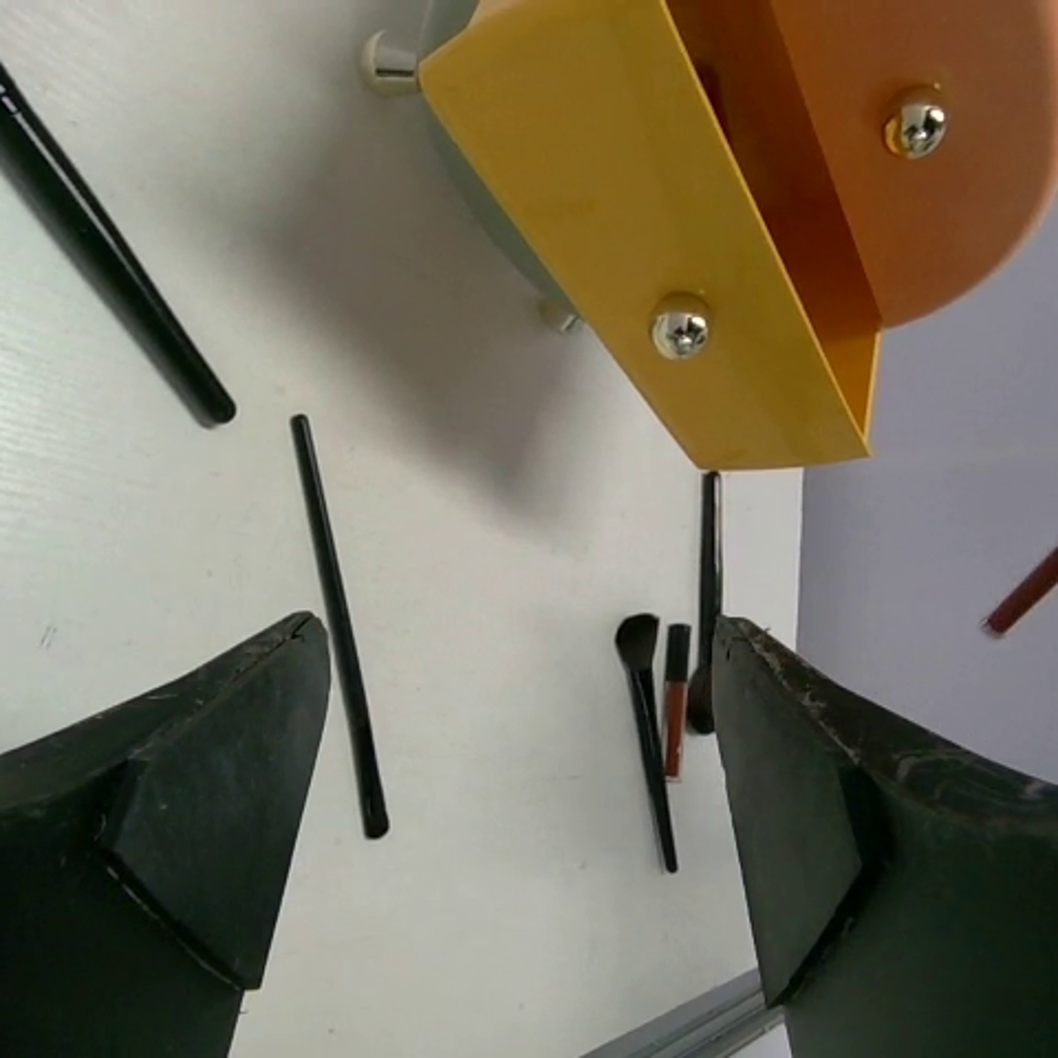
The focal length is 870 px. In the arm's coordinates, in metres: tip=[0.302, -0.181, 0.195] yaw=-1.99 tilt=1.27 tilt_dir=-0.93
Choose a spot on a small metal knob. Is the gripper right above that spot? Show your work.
Small metal knob: pixel (913, 131)
Where the gripper would land: (6, 630)
Gap right in the image ≈ 0.171 m
Gap up in the image ≈ 0.165 m
Image right, in the arm's axes = (cos(yaw), sin(yaw)) = (cos(-1.99), sin(-1.99)) = (-0.407, -0.913)
Image up, in the arm's axes = (-sin(yaw), cos(yaw)) = (0.913, -0.407)
Move = gap right · image right + gap up · image up = 0.171 · (-0.407, -0.913) + 0.165 · (0.913, -0.407) = (0.081, -0.223) m
Target = tip + move = (0.302, -0.181) + (0.081, -0.223) = (0.383, -0.404) m
Length of the move = √(0.081² + (-0.223)²) = 0.237 m
Lined up (within 0.02 m)? 0.237 ≥ 0.02, so no
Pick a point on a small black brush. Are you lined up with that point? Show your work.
Small black brush: pixel (635, 640)
Where the gripper would land: (6, 630)
Gap right in the image ≈ 0.357 m
Gap up in the image ≈ -0.007 m
Image right, in the arm's axes = (cos(yaw), sin(yaw)) = (cos(-1.99), sin(-1.99)) = (-0.407, -0.913)
Image up, in the arm's axes = (-sin(yaw), cos(yaw)) = (0.913, -0.407)
Move = gap right · image right + gap up · image up = 0.357 · (-0.407, -0.913) + (-0.007) · (0.913, -0.407) = (-0.152, -0.323) m
Target = tip + move = (0.302, -0.181) + (-0.152, -0.323) = (0.150, -0.504) m
Length of the move = √((-0.152)² + (-0.323)²) = 0.357 m
Lined up (within 0.02 m)? 0.357 ≥ 0.02, so no
